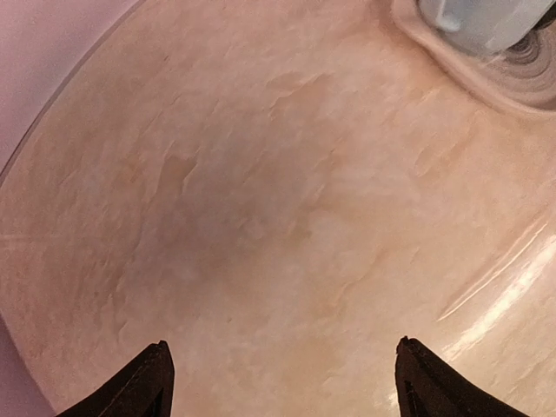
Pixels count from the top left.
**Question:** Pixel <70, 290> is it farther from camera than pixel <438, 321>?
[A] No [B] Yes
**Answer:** [B]

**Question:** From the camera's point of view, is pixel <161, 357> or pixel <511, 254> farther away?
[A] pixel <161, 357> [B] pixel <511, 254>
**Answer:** [B]

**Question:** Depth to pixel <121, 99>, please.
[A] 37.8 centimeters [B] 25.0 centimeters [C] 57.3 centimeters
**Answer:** [B]

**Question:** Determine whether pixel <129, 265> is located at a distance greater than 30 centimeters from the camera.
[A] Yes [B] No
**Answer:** [B]

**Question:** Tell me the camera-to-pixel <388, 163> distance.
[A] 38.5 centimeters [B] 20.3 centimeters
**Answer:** [B]

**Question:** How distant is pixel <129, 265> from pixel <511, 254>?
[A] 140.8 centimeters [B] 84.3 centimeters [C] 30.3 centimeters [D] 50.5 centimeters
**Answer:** [C]

